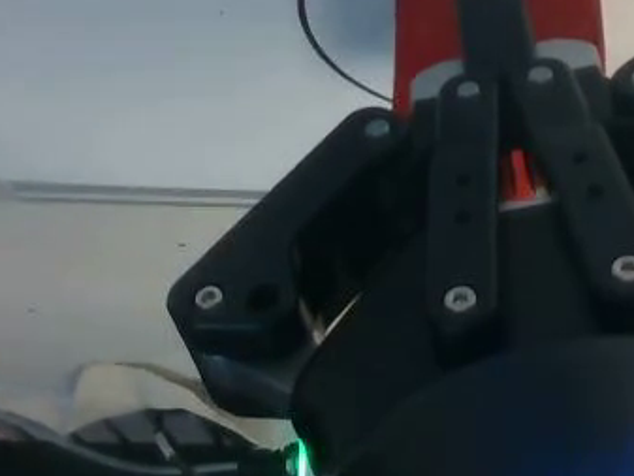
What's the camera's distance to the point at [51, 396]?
818 millimetres
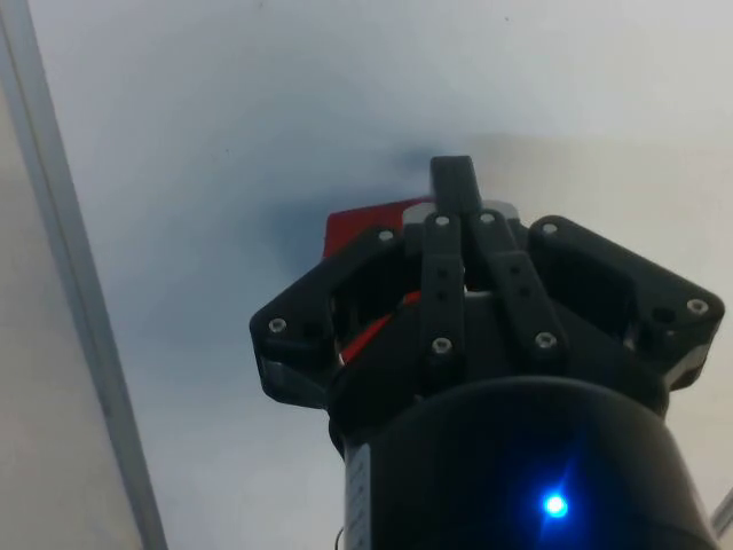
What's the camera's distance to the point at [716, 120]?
270 millimetres
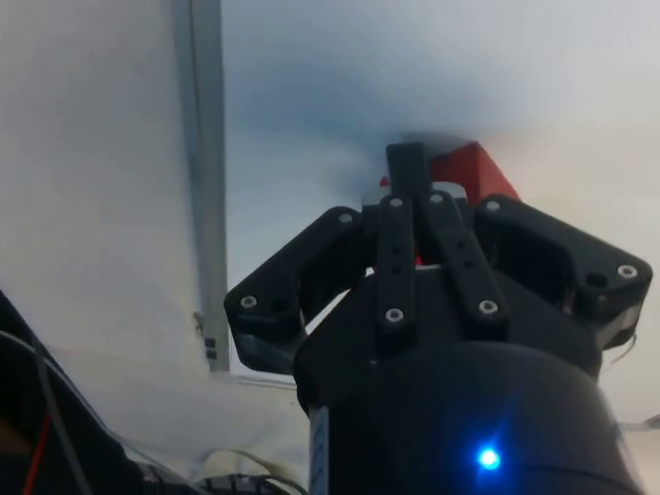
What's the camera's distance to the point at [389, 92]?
252 millimetres
